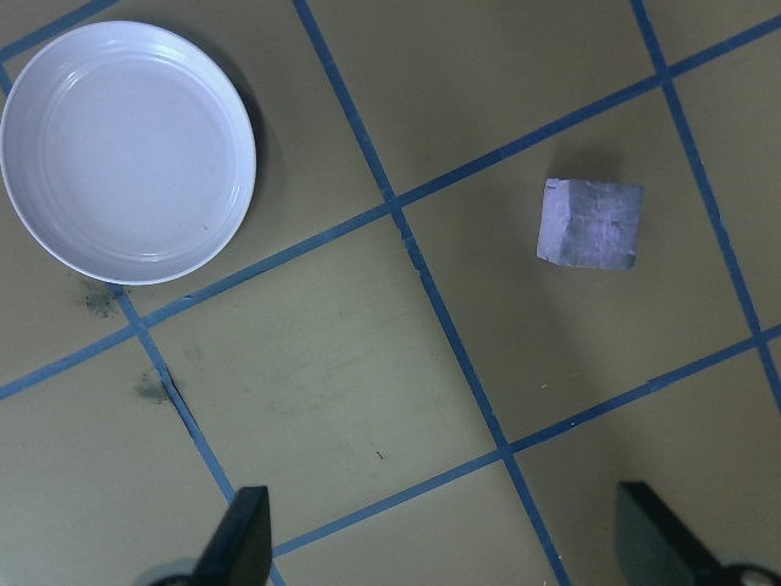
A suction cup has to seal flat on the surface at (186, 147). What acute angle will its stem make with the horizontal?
89 deg

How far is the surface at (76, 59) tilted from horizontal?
39 deg

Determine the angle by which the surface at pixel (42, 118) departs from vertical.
58 deg

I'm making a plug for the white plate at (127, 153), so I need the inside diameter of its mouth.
7.4 inches

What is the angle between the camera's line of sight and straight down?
10 deg

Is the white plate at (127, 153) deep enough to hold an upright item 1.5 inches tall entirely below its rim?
no

